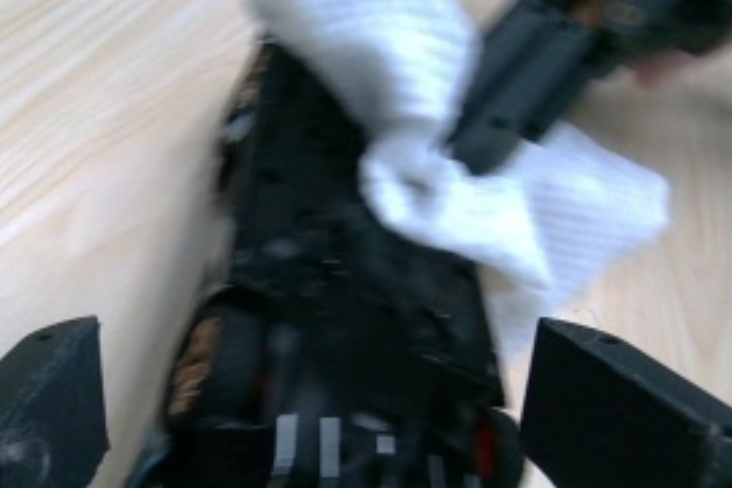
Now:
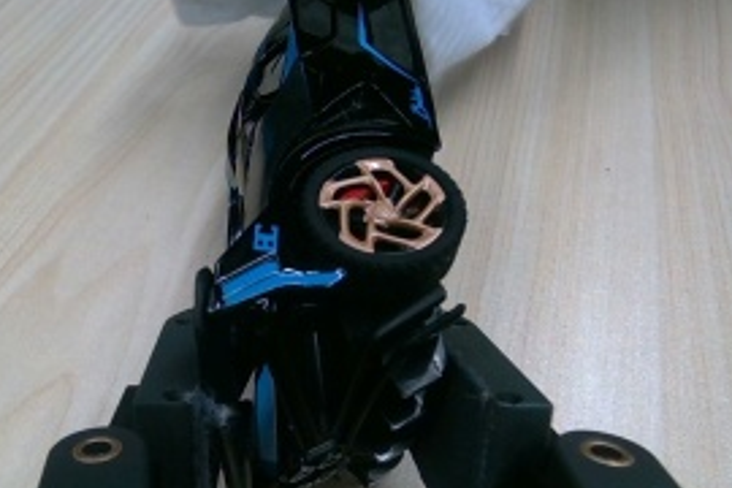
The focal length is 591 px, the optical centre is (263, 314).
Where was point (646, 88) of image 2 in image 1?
hidden
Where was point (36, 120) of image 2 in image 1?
[60, 53]
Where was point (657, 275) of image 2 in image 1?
hidden
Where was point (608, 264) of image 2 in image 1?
hidden
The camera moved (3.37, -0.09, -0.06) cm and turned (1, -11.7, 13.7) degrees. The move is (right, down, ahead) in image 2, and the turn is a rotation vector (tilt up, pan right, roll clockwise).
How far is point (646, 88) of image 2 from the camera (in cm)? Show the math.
Match in image 1: hidden, so can't triangulate
Estimated depth ≈ 18.8 cm
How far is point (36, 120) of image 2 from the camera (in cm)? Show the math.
Match in image 1: (60, 53)
Lens distortion: small
With the camera's turn undone = (60, 53) rotated by (-1, 11.7, -13.7) degrees = (137, 117)
Disparity in x = 137 − 36 = 101 px
Pixels from centre = 137 − 263 = -126 px
Depth = (focal length × move right − pixels from centre × move ahead) / disparity = (591 × 3.37 − (-126) × (-0.06)) / 101 = (1991.67 − 7.56) / 101 = 1984.11 / 101 = 19.6 cm
